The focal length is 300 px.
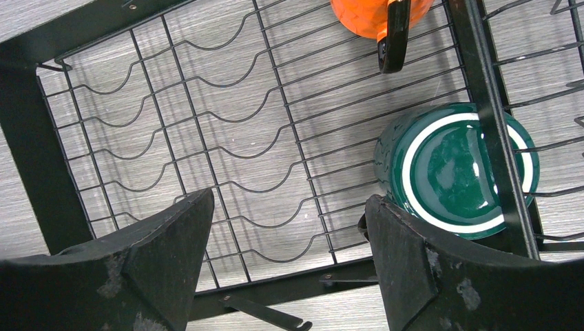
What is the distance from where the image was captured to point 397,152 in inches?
7.08

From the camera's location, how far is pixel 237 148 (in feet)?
0.94

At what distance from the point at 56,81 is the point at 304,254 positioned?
0.32m

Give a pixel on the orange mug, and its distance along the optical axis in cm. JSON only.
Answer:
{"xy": [365, 14], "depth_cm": 21.0}

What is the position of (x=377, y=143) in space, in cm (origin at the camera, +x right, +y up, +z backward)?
(7.4, 2.1, -26.3)

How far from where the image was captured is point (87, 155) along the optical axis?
317 millimetres

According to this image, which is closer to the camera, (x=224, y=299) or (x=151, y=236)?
(x=151, y=236)

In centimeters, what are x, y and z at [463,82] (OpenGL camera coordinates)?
(14.3, 7.0, -24.8)

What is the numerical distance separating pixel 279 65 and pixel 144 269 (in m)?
0.22

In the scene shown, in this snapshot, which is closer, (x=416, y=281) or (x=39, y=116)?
(x=416, y=281)

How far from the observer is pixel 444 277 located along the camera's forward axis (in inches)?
2.84

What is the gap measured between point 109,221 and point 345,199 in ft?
0.83

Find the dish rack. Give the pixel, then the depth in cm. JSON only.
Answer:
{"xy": [27, 138], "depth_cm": 28.8}

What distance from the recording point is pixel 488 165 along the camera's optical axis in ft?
0.55

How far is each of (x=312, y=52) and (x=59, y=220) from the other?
0.30 metres

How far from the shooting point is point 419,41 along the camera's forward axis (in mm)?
253

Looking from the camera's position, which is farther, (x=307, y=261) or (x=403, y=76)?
(x=307, y=261)

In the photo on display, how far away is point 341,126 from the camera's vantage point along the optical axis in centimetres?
26.7

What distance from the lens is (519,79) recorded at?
25.2 cm
